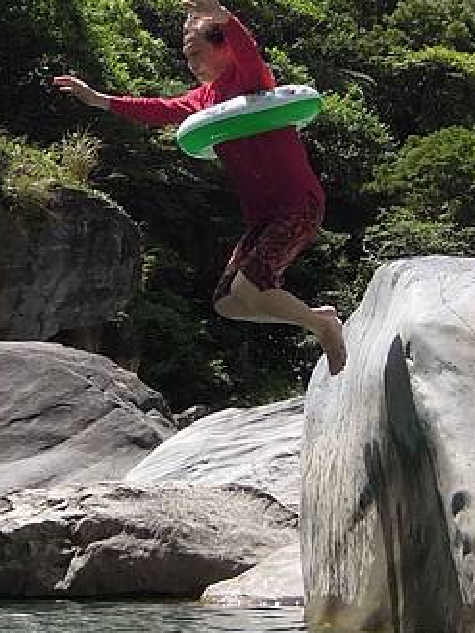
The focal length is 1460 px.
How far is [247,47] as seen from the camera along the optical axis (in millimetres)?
5966

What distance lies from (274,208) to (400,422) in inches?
38.9

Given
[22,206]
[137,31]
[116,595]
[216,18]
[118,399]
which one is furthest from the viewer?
[137,31]

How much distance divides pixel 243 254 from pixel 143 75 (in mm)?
26646

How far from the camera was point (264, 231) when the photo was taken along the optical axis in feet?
19.1

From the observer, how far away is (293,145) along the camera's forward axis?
5.86 metres

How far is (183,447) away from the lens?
35.6ft

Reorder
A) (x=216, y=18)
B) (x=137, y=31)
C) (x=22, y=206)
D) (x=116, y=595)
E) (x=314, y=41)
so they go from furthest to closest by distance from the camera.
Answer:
(x=314, y=41)
(x=137, y=31)
(x=22, y=206)
(x=116, y=595)
(x=216, y=18)

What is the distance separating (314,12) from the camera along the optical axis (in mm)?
39678

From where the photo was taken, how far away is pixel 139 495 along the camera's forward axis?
8.32 metres

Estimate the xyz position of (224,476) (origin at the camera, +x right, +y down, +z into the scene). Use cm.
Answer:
(-9, 106, 972)

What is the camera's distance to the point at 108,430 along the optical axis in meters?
11.7

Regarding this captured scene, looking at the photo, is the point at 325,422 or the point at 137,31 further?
the point at 137,31

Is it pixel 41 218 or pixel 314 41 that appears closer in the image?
pixel 41 218

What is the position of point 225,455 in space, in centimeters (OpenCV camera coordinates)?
(-8, 98, 1031)

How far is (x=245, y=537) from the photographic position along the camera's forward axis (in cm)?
841

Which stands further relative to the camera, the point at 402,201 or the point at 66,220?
the point at 402,201

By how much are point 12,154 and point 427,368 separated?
15.5 meters

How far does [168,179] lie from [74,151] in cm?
911

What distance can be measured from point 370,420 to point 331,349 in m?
0.52

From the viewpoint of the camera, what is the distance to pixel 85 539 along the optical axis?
26.3ft

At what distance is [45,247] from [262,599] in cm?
1270

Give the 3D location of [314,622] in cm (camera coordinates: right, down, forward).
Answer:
(32, 128, 614)
